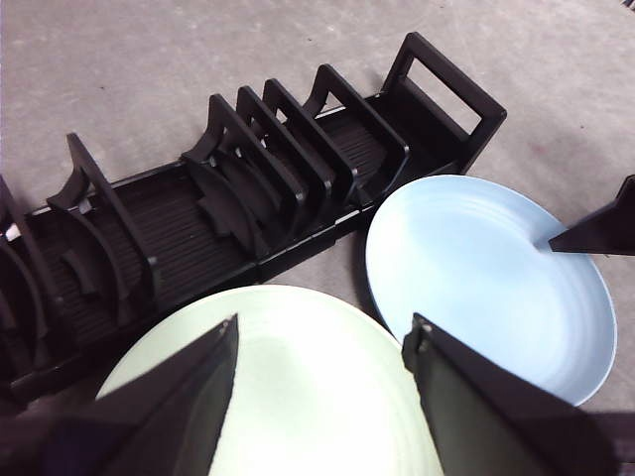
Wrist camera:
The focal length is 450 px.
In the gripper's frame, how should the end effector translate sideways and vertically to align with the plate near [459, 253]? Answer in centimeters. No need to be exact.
11 centimeters right and 7 centimeters down

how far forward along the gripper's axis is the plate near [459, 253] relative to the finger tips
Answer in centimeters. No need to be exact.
approximately 24 centimeters

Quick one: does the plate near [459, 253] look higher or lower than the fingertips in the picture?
higher

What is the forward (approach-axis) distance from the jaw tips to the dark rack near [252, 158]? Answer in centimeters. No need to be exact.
approximately 19 centimeters

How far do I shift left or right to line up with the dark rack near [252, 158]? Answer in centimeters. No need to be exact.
5 centimeters left

